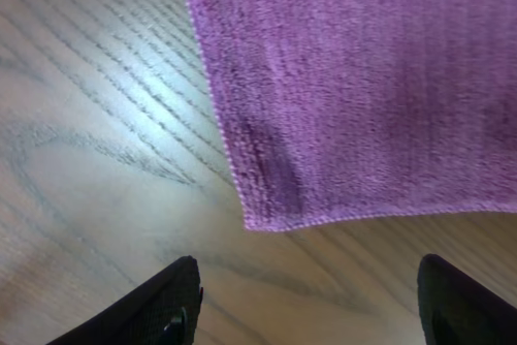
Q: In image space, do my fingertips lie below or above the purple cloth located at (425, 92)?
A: below
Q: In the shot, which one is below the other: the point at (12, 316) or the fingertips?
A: the point at (12, 316)
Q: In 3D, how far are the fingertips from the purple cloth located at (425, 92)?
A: 8.2 centimetres
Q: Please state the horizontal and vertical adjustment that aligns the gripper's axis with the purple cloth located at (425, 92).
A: 4.6 centimetres to the right, then 4.1 centimetres up
